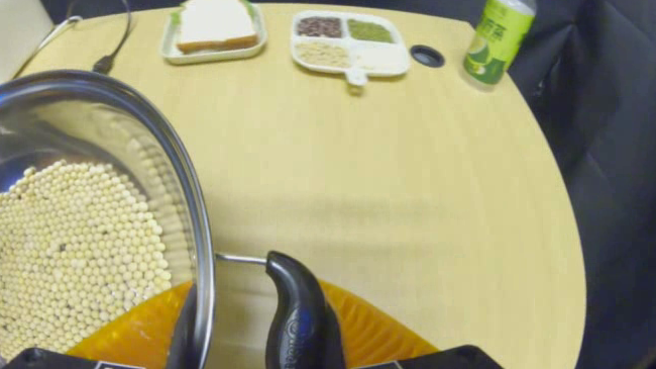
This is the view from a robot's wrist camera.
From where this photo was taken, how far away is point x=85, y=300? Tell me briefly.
Roughly 5.9 inches.
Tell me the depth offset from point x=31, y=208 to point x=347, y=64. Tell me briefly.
Just about 8.5 inches.
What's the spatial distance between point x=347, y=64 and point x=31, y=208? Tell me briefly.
About 15.1 inches.
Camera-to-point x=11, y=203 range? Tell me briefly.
6.5 inches, roughly.
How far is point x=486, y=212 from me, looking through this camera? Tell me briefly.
That's 12.0 inches.
